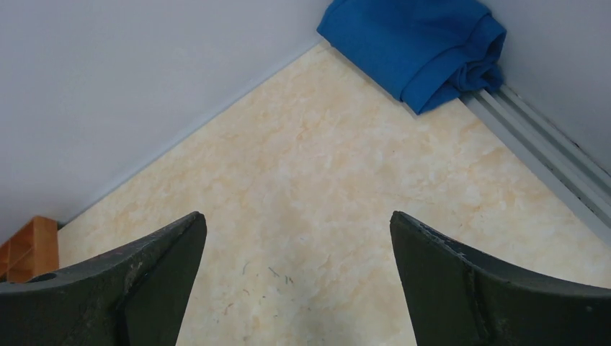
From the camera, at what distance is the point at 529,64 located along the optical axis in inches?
16.35

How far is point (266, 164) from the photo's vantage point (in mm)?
568

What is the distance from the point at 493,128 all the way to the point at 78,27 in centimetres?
64.2

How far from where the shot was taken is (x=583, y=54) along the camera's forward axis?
0.33 m

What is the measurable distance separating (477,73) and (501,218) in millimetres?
218

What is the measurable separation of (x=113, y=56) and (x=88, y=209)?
40.4cm

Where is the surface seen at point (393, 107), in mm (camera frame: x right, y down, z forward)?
(143, -110, 504)

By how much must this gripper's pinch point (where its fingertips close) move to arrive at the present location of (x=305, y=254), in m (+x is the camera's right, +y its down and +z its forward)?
(0.004, 0.099, 0.319)

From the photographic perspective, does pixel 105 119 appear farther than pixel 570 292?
Yes

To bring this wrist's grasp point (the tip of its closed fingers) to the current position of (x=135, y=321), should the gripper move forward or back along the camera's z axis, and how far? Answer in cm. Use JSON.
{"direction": "back", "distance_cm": 6.2}

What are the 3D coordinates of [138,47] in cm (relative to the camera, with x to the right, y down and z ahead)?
(-29.2, -22.3, 53.8)

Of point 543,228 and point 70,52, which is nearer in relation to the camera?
point 543,228

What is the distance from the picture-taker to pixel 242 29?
581 mm

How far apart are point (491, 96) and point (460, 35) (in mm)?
102

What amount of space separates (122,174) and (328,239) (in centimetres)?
55.0

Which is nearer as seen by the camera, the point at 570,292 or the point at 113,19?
the point at 570,292

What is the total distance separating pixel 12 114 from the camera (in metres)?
0.55

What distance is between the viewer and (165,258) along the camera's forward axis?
105 mm

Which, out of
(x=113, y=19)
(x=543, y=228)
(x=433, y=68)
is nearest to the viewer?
(x=543, y=228)

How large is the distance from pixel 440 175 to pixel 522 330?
398 mm

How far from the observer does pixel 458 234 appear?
393 mm

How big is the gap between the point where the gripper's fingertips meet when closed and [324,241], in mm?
326

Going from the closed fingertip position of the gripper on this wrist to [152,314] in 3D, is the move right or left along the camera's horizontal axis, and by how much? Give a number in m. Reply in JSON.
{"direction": "left", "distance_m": 0.044}

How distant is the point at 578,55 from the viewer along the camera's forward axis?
1.111ft

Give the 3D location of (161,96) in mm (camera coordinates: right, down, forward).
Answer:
(-292, -159, 625)

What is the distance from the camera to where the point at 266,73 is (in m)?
0.66

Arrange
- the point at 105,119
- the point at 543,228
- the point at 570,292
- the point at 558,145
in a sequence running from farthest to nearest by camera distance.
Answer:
1. the point at 105,119
2. the point at 558,145
3. the point at 543,228
4. the point at 570,292
